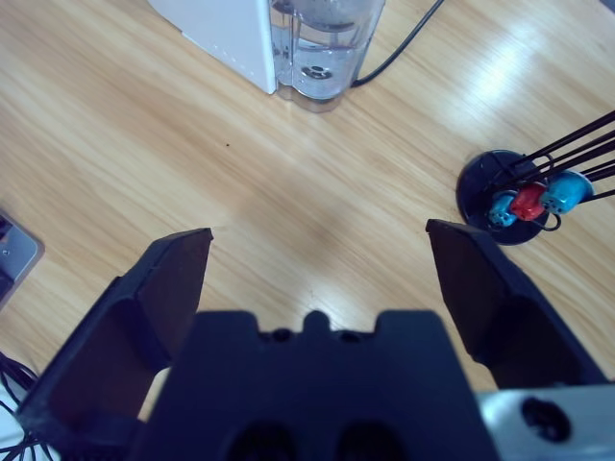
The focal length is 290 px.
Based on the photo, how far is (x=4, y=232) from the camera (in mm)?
273

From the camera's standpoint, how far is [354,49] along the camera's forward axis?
0.819ft

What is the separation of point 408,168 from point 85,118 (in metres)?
0.36

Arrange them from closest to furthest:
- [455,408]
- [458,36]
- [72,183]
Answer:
[455,408], [72,183], [458,36]

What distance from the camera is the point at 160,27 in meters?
0.32

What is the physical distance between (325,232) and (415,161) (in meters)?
0.14

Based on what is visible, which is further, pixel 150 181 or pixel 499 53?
pixel 499 53

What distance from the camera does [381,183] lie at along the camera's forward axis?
12.70 inches

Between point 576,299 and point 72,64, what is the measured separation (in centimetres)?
63.1

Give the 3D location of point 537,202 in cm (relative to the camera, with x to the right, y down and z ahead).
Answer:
(20.0, -3.8, 25.5)

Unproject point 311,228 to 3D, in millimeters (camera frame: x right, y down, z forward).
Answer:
(-4, -18, 310)

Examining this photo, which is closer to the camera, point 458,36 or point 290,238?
point 290,238

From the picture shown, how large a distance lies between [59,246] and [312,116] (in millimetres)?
299

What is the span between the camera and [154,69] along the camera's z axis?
0.32 meters

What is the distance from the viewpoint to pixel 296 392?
45 millimetres

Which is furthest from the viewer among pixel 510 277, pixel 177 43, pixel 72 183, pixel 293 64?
pixel 177 43

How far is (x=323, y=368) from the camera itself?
0.157ft

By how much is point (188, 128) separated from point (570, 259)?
0.46 m

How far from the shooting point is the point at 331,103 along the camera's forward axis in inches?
12.38

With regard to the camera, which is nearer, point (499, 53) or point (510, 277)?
point (510, 277)

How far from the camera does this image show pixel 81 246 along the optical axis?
0.29 meters

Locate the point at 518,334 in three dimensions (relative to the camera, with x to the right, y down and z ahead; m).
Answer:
(0.053, 0.024, 0.074)

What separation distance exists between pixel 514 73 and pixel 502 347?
414 millimetres
